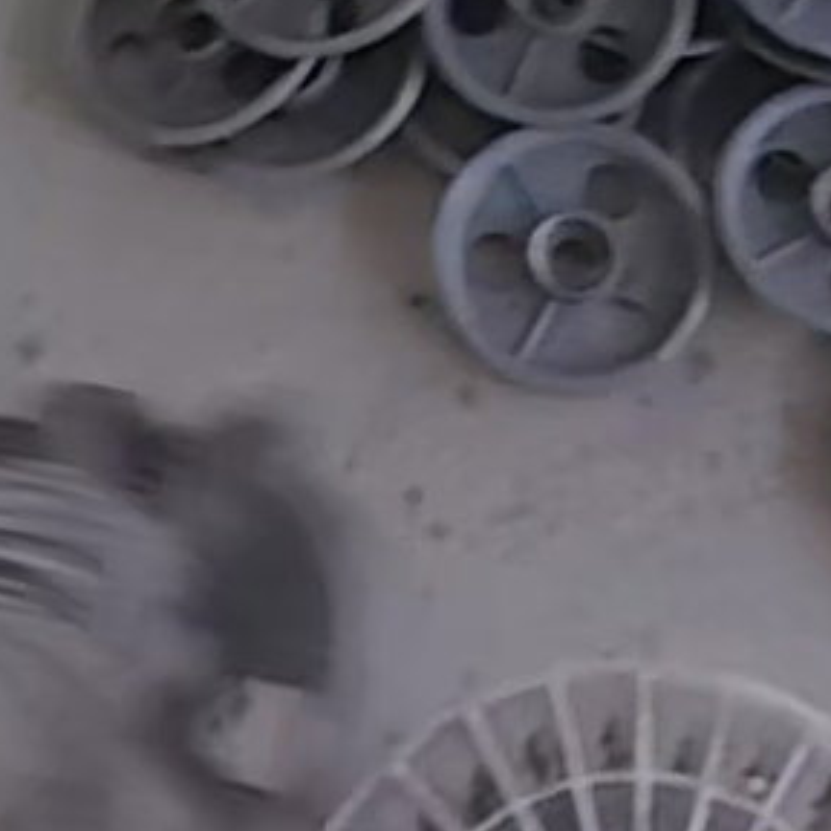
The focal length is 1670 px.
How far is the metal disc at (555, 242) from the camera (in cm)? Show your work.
Opposite edges: (430, 260), (715, 260)
True size ≈ 13.0 cm
Size in pixels = 715 - 430 = 285 px
Distance from the camera = focal length × true size / size in pixels = 1670 × 13.0 / 285 = 76.2 cm
